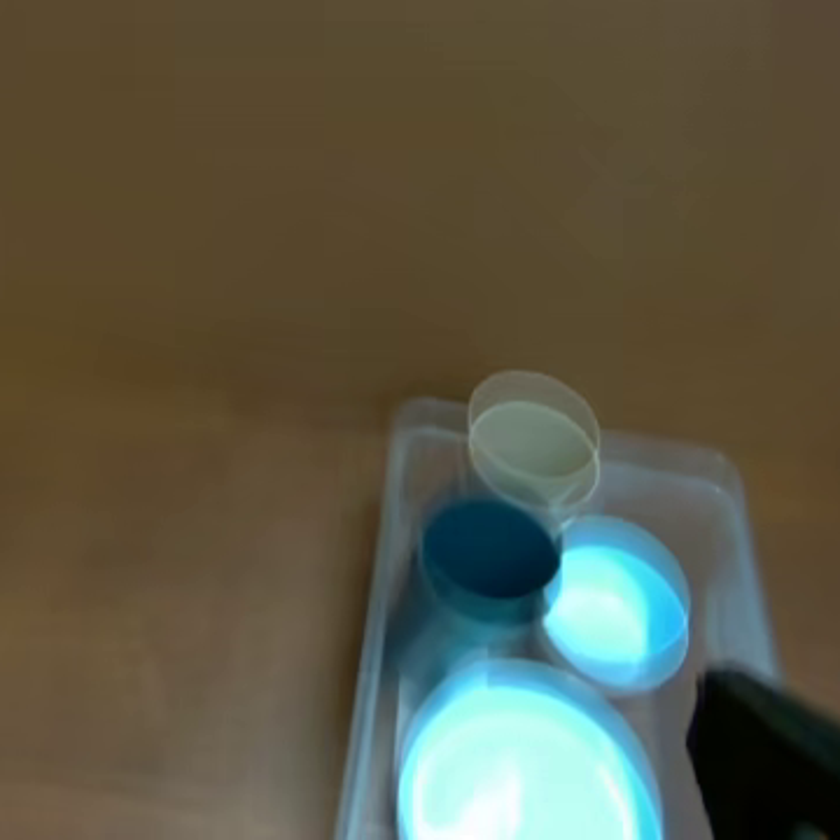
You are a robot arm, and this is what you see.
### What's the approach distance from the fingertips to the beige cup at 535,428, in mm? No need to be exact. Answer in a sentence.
Ignoring sideways offset, the beige cup at 535,428 is ahead of the fingertips along the tool axis by 392 mm.

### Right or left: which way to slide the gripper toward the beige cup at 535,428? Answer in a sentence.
With the gripper as reference, the beige cup at 535,428 sits to the right.

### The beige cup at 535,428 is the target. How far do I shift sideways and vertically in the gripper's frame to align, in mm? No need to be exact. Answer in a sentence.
Aligning the claw with the beige cup at 535,428 in the end effector's frame takes 141 mm to the right and 159 mm down.

